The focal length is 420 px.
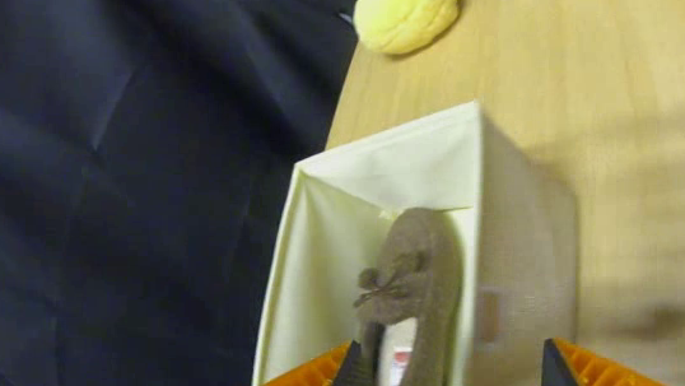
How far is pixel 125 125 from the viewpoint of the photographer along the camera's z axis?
770 mm

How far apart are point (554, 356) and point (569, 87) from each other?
0.354 metres

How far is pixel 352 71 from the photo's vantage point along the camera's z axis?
70.5cm

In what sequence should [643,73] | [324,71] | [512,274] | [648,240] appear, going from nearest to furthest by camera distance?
[512,274] < [648,240] < [643,73] < [324,71]

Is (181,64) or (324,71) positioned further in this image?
(324,71)

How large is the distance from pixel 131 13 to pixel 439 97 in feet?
2.420

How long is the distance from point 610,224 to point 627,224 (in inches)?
0.60

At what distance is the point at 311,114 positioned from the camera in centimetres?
109.1

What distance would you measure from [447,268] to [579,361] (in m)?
0.224

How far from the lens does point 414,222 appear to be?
14.60 inches

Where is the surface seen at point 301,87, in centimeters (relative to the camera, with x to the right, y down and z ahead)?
(-11.6, -30.8, 104.9)

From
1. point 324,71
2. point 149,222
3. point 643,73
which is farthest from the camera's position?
point 324,71

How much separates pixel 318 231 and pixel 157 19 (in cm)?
80.3

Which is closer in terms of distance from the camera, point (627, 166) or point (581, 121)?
point (627, 166)

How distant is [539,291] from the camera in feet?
0.792

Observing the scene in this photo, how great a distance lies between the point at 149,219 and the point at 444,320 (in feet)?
2.193

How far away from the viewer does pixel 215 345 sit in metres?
0.815

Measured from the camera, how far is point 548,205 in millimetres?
275

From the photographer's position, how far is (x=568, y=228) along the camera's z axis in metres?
0.300

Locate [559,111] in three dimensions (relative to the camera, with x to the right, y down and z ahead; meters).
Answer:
(0.214, -0.095, 0.371)

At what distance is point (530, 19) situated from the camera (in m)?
0.444

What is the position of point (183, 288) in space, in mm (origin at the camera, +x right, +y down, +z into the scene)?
(-337, 221, 805)

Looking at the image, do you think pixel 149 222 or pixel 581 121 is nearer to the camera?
pixel 581 121
